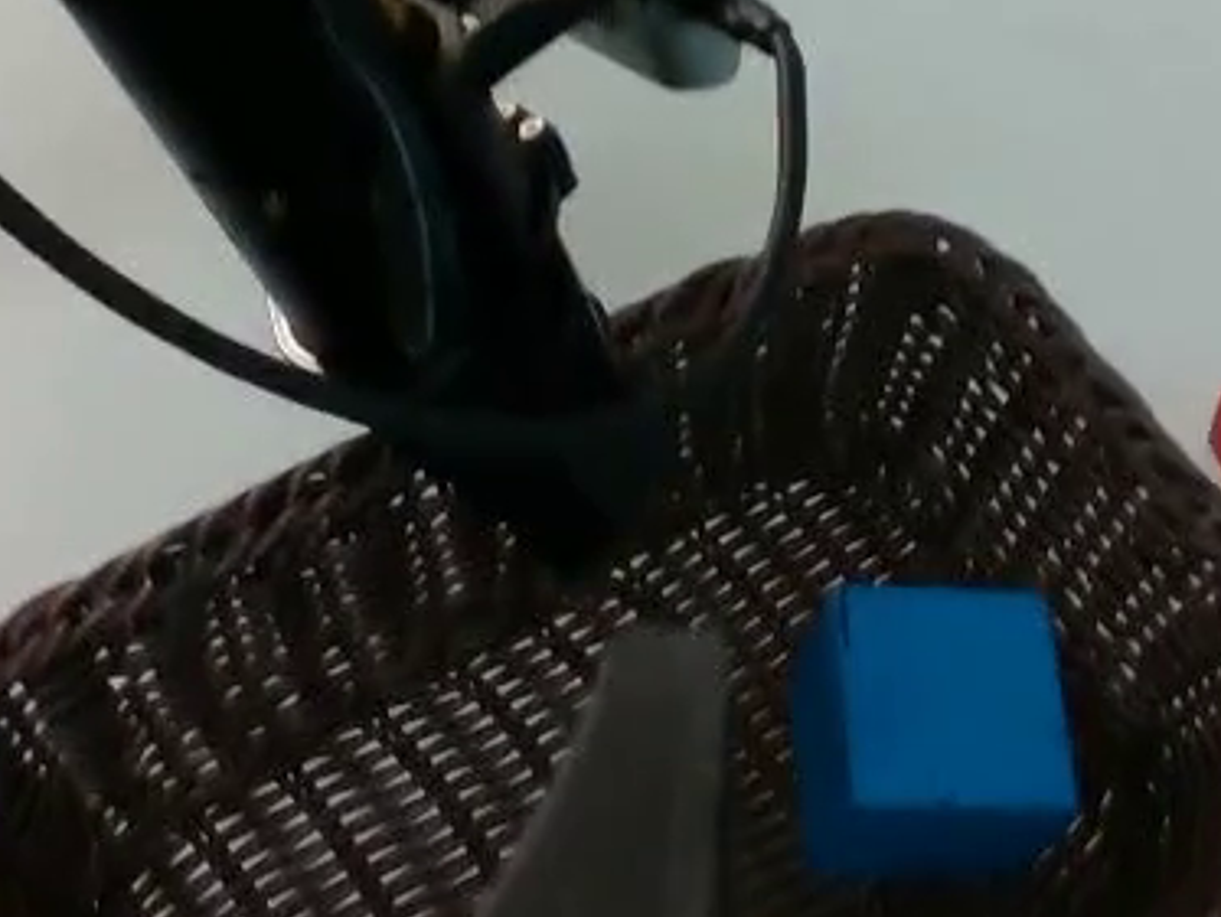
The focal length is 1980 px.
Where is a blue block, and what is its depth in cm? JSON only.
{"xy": [932, 739], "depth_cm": 44.1}
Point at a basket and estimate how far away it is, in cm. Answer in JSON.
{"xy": [285, 732], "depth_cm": 51.3}
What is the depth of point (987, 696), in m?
0.45
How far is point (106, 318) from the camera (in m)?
0.63
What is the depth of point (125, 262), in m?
0.65
